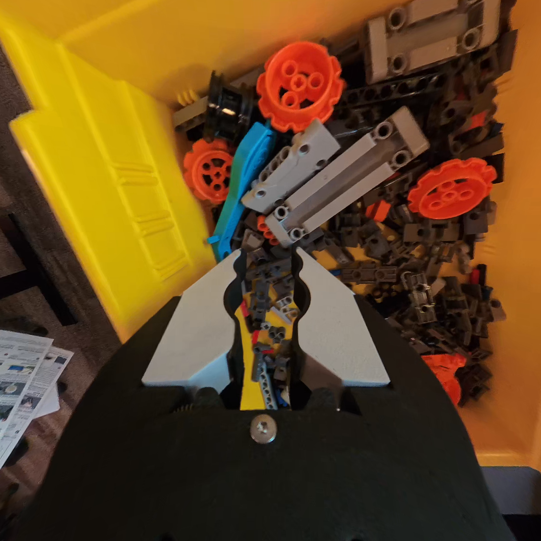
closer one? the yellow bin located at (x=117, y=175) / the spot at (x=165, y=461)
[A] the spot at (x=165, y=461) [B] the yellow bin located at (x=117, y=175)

A

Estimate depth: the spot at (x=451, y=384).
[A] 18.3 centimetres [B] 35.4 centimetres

A

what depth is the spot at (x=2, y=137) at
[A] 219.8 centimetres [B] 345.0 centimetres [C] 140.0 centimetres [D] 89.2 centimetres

D

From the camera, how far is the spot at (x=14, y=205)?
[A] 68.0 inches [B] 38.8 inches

B

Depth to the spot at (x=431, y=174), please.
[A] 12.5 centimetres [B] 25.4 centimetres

A

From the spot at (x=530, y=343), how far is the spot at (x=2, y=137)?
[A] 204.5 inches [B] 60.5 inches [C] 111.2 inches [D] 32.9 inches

B

